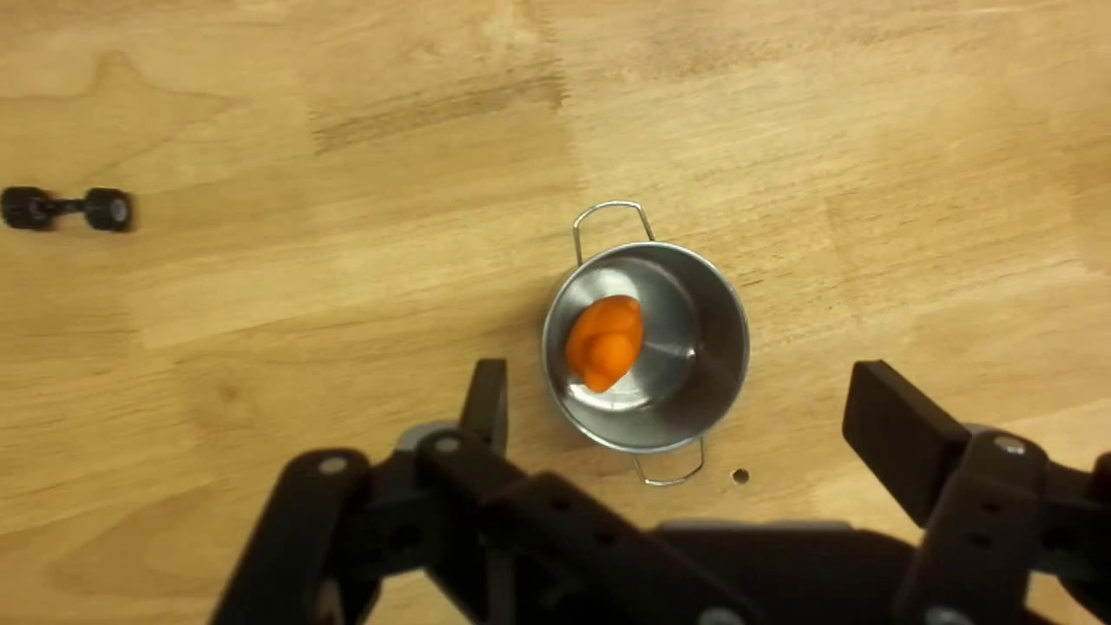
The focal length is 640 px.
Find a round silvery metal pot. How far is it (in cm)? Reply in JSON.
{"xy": [707, 360], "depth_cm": 33.1}
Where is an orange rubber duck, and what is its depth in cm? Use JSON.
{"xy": [604, 342], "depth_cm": 29.8}
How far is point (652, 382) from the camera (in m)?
0.34
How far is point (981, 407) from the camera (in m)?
0.37
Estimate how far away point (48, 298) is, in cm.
32.3
